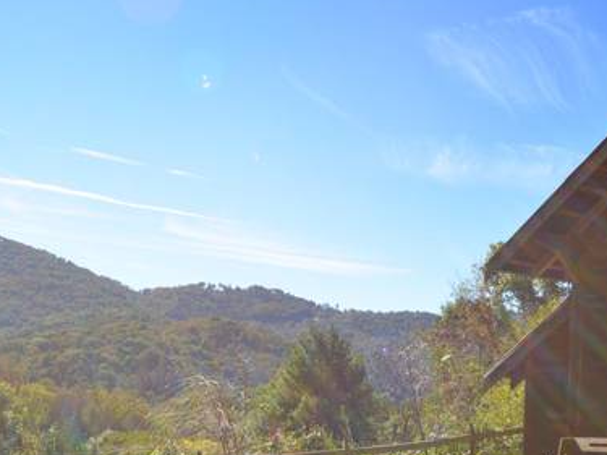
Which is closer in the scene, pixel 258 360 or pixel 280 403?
pixel 280 403

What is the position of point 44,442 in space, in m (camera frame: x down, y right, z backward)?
(7.25, -8.70, -24.58)

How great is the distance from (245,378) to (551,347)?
502 inches

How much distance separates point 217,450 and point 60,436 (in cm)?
1081

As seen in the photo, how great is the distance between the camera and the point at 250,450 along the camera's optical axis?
1949cm

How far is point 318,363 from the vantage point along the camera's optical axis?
136 feet

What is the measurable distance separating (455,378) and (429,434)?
15.5ft

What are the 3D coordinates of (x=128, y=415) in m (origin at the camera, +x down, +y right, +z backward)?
(14.99, -13.92, -58.18)

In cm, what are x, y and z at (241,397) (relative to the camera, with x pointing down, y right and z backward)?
(495, -178, -2117)

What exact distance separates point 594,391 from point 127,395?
57.2 meters

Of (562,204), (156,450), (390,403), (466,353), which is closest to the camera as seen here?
(562,204)

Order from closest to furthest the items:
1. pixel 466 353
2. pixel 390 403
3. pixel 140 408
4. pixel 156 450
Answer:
pixel 156 450, pixel 466 353, pixel 390 403, pixel 140 408

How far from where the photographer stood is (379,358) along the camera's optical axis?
4490 cm

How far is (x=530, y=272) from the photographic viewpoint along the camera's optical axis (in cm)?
1187

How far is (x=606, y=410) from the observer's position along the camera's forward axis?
1100cm

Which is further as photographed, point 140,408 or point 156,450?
point 140,408

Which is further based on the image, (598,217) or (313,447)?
(313,447)

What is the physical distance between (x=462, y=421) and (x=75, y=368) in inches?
2320

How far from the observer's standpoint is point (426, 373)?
111 feet

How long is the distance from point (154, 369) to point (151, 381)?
8.82 ft

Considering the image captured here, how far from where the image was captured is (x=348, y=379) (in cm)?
4208

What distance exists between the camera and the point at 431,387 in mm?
33638

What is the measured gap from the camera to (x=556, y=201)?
1044 cm
